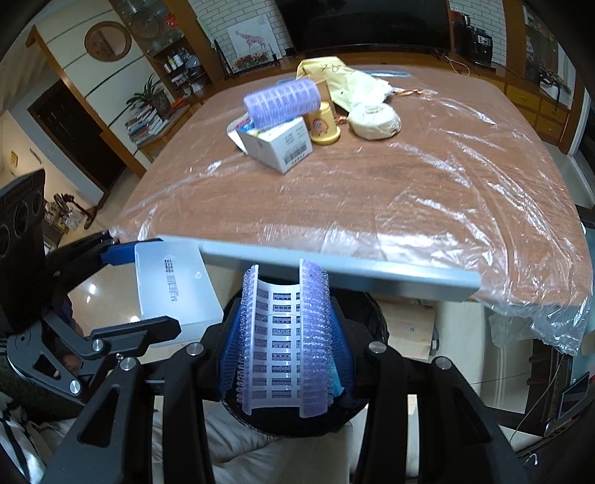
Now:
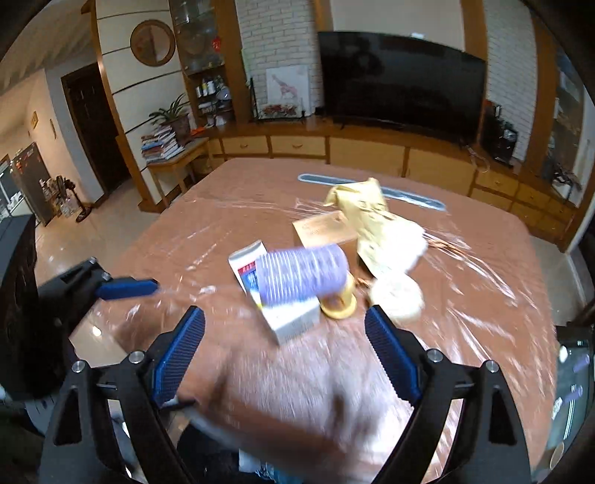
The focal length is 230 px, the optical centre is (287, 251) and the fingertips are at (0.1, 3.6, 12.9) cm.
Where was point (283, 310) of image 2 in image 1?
[274, 130]
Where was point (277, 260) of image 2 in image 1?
[261, 94]
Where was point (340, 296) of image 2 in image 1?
[321, 117]
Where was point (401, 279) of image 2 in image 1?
[373, 104]
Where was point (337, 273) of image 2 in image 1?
[307, 90]
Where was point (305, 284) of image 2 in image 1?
[284, 100]
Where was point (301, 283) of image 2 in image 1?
[281, 100]
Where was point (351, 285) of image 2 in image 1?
[329, 111]
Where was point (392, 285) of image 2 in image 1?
[365, 107]
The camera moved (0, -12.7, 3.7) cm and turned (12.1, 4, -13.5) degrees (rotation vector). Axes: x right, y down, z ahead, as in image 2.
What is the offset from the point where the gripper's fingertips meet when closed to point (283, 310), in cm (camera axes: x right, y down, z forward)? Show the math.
Same point in image 1: (274, 130)
Lens distortion: too large to triangulate
Estimated depth ≈ 19.1 cm
Right of the camera = (x - centre x) × depth / focal length = (283 - 287) × 19.1 / 230 = -0.3 cm
Down from the camera = (y - centre y) × depth / focal length = (310 - 251) × 19.1 / 230 = 4.9 cm
Offset = (right, down, depth) - fingertips = (-0.3, 4.9, 19.1) - (0.1, 3.6, 12.9) = (-0.4, 1.3, 6.2) cm
Is that point where the fingertips would close? no
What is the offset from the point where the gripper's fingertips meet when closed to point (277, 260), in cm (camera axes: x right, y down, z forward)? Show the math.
Same point in image 1: (261, 94)
Lens distortion: too large to triangulate
Estimated depth ≈ 18.1 cm
Right of the camera = (x - centre x) × depth / focal length = (277 - 287) × 18.1 / 230 = -0.8 cm
Down from the camera = (y - centre y) × depth / focal length = (260 - 251) × 18.1 / 230 = 0.7 cm
Offset = (right, down, depth) - fingertips = (-0.8, 0.7, 18.1) - (0.1, 3.6, 12.9) = (-0.9, -2.9, 5.2) cm
Is that point where the fingertips would close? no
